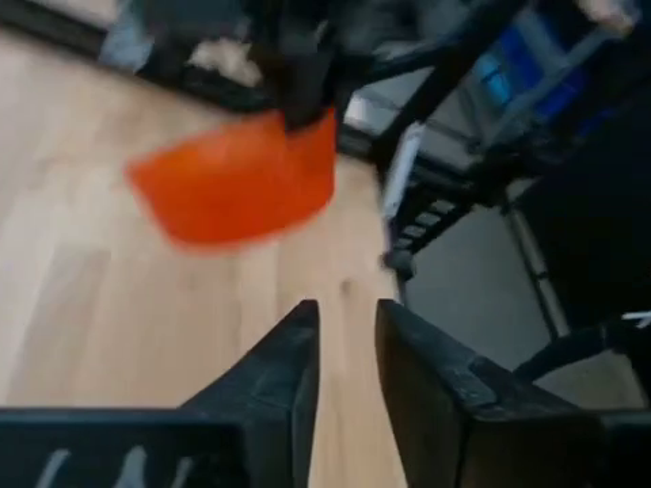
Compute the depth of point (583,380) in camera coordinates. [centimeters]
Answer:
76.9 cm
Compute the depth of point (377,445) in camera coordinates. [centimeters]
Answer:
47.5 cm
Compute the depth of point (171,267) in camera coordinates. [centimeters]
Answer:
46.9 cm
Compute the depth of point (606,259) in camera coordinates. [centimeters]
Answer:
210.7 cm
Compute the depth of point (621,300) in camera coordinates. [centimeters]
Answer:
199.1 cm
